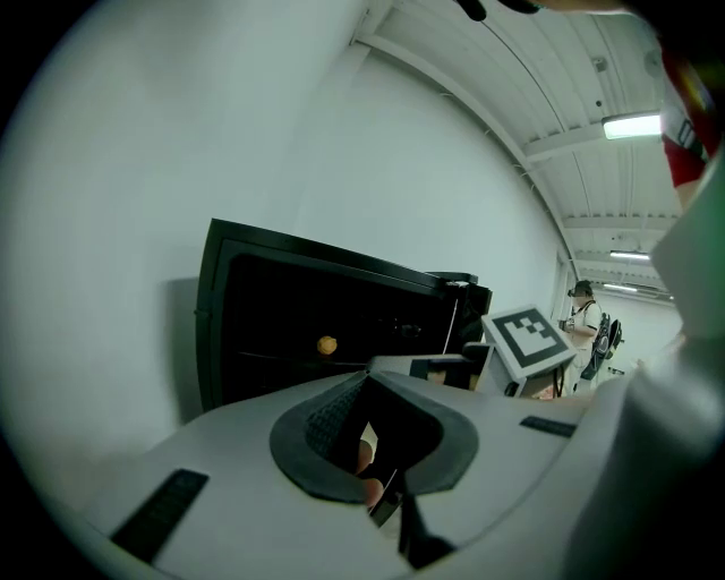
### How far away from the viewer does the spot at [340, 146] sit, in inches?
about 27.0in

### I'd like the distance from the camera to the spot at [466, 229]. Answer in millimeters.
about 1025mm

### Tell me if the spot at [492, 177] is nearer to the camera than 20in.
no

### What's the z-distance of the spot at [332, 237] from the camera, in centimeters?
about 73.0cm

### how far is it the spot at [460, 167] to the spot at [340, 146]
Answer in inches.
about 34.1in

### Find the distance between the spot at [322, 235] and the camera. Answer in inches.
about 28.1in

